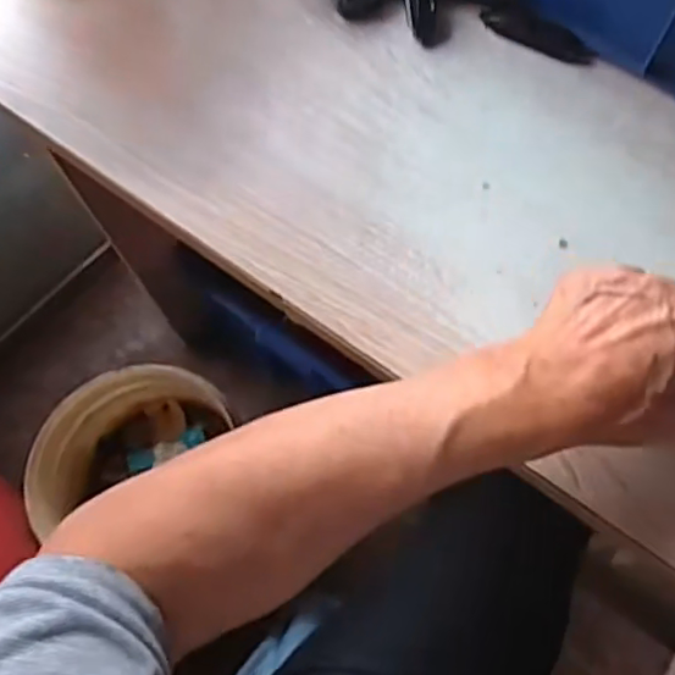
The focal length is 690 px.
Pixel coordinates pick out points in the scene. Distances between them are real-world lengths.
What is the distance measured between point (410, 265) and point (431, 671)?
336 millimetres

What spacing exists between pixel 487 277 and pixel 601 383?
0.131 m

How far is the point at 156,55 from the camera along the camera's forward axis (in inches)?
19.80

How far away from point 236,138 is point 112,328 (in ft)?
2.702

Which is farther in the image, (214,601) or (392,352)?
(392,352)

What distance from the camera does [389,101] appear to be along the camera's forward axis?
1.575ft

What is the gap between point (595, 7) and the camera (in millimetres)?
445

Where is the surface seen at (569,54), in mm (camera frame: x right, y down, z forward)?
(179, -218, 488)

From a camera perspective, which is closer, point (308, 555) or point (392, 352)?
point (308, 555)

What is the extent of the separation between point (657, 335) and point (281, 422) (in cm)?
19.0

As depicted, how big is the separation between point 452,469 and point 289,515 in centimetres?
7.6

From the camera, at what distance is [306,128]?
47.7 centimetres

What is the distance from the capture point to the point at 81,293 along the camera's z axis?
3.993ft

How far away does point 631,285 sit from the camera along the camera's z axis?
0.346m

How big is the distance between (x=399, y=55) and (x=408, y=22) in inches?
1.14

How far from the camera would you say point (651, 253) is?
0.437 m

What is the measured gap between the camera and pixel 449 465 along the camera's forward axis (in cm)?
32.7

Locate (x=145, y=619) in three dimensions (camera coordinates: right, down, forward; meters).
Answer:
(-0.074, 0.110, 0.304)

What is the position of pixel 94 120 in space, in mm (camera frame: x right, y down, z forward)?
(-161, -151, 472)

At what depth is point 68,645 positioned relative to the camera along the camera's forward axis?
28.6cm
